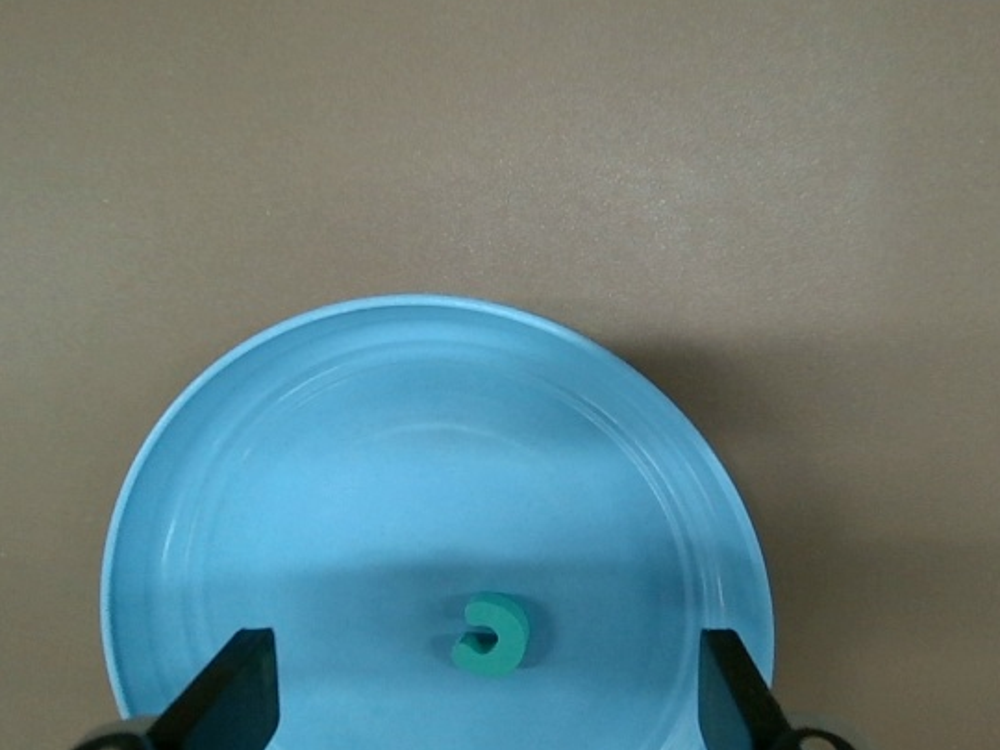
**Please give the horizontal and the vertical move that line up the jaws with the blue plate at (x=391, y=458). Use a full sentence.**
Getting the TCP in line with the blue plate at (x=391, y=458) takes 0.035 meters to the left and 0.030 meters up.

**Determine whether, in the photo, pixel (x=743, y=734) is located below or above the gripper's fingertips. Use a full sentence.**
Pixel (x=743, y=734) appears below the gripper's fingertips in the photo.

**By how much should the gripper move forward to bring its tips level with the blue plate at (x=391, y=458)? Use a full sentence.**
Only counting the approach direction, the blue plate at (x=391, y=458) is forward of the fingertip plane by 0.063 meters.

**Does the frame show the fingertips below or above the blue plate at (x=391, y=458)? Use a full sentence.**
The fingertips appear below the blue plate at (x=391, y=458) in the frame.

